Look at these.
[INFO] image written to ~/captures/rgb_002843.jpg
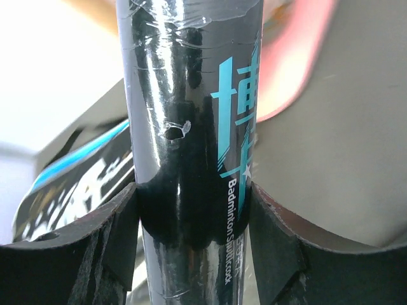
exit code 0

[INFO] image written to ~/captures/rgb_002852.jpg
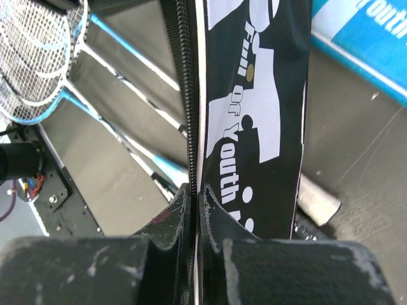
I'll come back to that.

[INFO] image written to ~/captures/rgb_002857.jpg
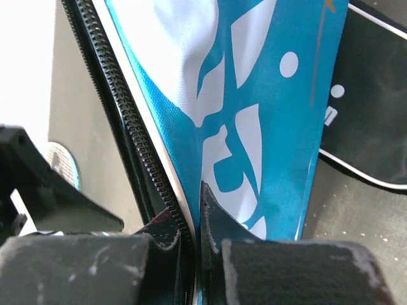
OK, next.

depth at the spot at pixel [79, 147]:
22.3 inches.
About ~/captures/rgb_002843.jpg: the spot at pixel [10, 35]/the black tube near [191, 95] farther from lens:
The spot at pixel [10, 35].
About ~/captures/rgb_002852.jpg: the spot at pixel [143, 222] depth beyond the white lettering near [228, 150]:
7.8 inches.
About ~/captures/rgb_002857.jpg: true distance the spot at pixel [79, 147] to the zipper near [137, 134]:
21.3 inches.
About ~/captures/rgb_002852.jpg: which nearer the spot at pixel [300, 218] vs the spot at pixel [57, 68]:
The spot at pixel [300, 218].
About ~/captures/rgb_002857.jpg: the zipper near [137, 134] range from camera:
3.7 inches.
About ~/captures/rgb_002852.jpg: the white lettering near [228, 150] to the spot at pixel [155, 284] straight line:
5.2 inches.
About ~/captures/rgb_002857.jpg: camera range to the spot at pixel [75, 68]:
21.4 inches.
